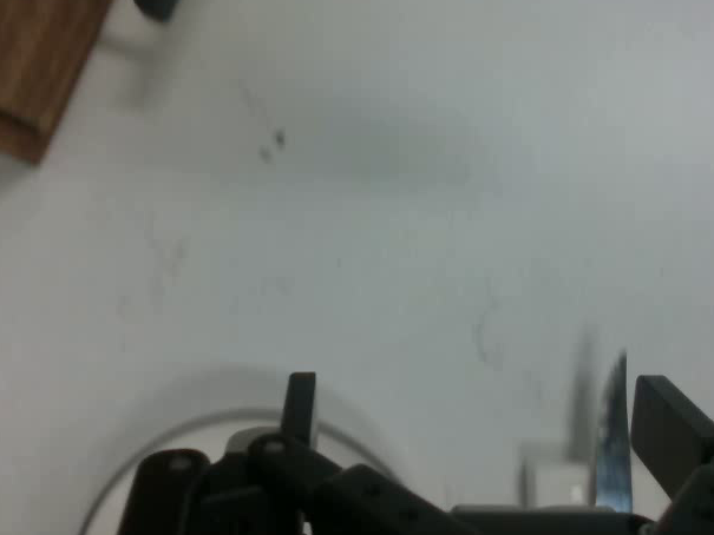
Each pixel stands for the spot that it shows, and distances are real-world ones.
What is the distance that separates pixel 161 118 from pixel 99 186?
50 mm

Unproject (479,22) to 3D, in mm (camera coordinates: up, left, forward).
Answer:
(129, -65, 378)

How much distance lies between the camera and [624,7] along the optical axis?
1.221 feet

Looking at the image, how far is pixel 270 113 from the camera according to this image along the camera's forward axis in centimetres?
38.4

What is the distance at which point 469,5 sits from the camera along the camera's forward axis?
0.380 metres

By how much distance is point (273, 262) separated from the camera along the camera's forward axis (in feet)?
1.247

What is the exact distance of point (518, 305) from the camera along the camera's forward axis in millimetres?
369

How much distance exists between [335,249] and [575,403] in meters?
0.146

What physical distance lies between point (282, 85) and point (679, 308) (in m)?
0.235

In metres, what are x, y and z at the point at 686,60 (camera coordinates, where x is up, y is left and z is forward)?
(0.105, -0.167, 0.366)

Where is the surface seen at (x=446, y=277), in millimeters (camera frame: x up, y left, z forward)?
(-5, -47, 373)

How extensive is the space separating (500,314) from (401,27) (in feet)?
0.528

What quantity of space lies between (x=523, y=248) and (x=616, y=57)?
0.109m

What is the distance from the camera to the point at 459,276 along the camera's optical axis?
0.372 metres

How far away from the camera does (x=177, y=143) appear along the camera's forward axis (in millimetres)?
387

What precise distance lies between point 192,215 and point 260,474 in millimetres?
278

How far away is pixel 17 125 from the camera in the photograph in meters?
0.371

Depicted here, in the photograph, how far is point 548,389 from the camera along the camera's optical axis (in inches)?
14.42
